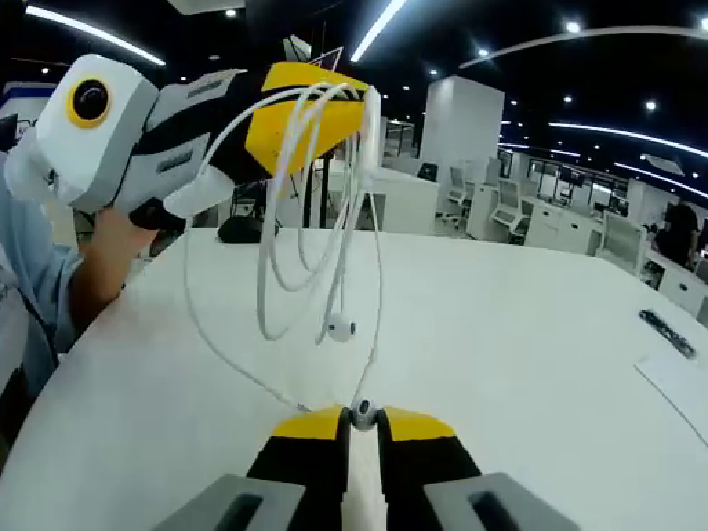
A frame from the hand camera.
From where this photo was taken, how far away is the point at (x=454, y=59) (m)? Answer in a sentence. The depth is 3.50 m.
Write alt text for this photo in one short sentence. Two grippers with yellow-tipped fingers hold a white earphone cable above a white table in an office.
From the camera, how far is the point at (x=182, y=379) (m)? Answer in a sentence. It's roughly 0.18 m from the lens.
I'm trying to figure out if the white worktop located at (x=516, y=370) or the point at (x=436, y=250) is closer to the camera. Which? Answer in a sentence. Pretty sure it's the white worktop located at (x=516, y=370).
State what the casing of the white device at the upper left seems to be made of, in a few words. Hard plastic
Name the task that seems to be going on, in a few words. Handling or untangling wired earphones
